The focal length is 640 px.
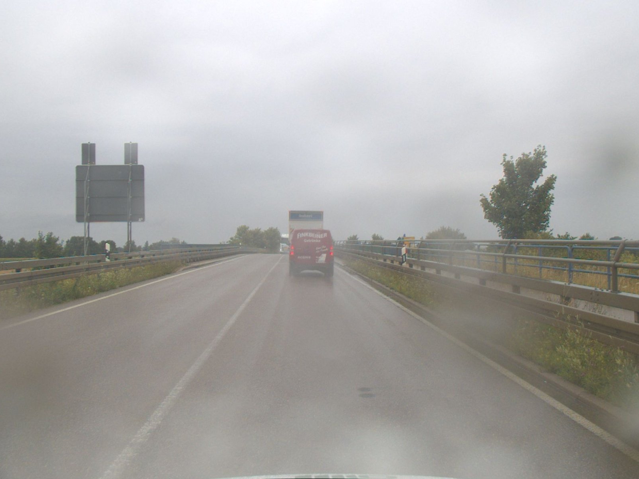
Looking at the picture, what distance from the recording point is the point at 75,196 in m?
28.3

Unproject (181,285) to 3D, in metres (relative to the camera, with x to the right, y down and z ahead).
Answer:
(-4.38, 1.40, 20.52)

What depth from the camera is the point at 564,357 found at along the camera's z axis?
287 inches

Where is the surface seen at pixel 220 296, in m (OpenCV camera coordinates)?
(-2.61, 1.43, 16.94)

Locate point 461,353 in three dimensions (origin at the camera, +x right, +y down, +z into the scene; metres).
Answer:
(1.93, 1.48, 8.81)

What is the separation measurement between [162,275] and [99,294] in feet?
27.5

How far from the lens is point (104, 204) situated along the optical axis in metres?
28.3

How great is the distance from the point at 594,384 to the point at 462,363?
189cm

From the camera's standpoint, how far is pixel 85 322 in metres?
11.4

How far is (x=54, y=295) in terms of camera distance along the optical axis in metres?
14.4

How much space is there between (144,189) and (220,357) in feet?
70.4

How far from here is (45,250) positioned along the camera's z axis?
34410 millimetres

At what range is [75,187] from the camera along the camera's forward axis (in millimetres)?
28282

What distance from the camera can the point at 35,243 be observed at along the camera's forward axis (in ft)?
114

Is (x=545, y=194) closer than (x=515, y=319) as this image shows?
No

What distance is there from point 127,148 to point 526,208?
68.0 ft

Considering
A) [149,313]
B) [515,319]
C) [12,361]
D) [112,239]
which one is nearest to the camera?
[12,361]

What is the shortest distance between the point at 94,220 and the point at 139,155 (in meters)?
3.34

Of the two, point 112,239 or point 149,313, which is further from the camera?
point 112,239

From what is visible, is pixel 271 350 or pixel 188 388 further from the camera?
pixel 271 350

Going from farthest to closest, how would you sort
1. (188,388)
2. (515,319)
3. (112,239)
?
1. (112,239)
2. (515,319)
3. (188,388)

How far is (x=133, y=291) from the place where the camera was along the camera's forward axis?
59.5 feet

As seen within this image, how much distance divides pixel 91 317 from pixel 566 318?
8.43 metres
